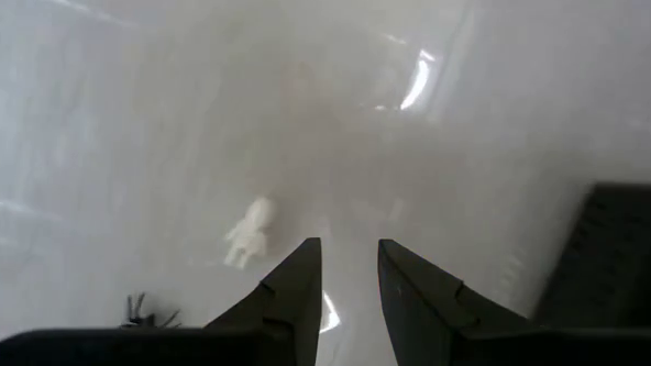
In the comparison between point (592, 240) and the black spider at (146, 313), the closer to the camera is point (592, 240).
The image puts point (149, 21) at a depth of 5.8 in.
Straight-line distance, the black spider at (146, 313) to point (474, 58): 7.8 in.
